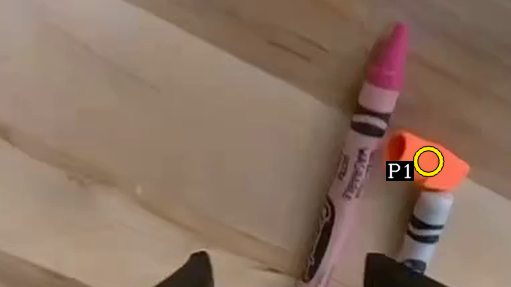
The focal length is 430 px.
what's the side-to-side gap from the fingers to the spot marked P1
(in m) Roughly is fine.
0.03 right
